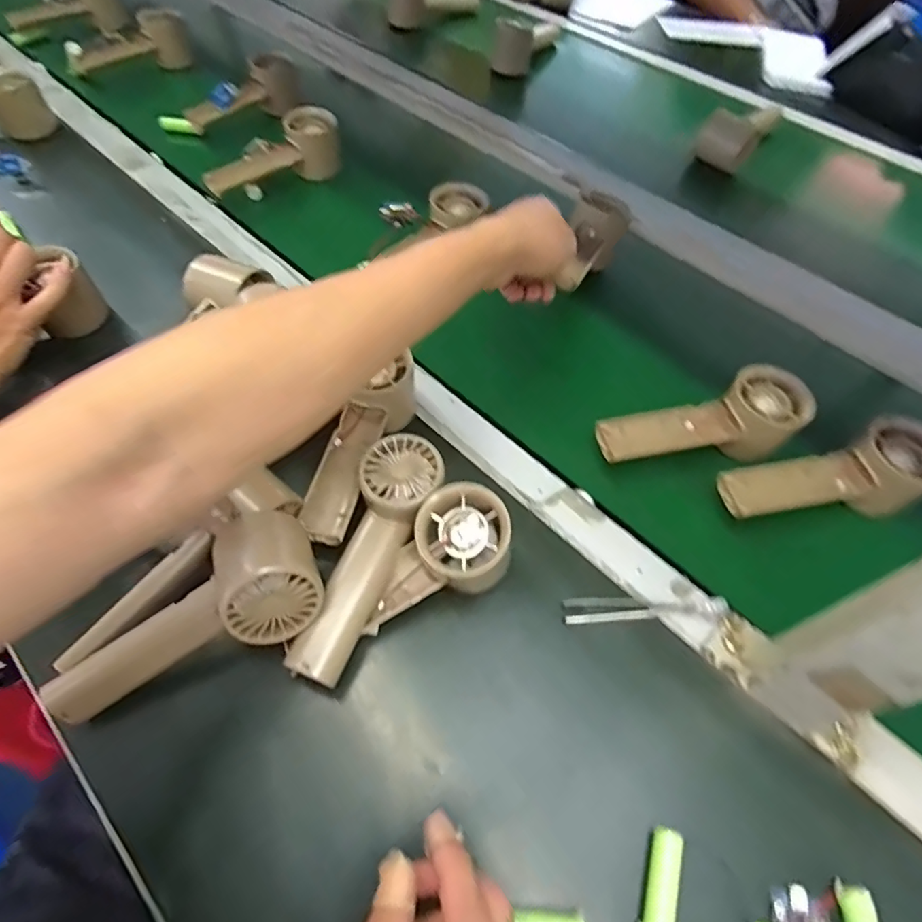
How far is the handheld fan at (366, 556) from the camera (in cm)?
34.4
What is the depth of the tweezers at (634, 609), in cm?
35.0
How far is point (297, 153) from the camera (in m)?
0.57
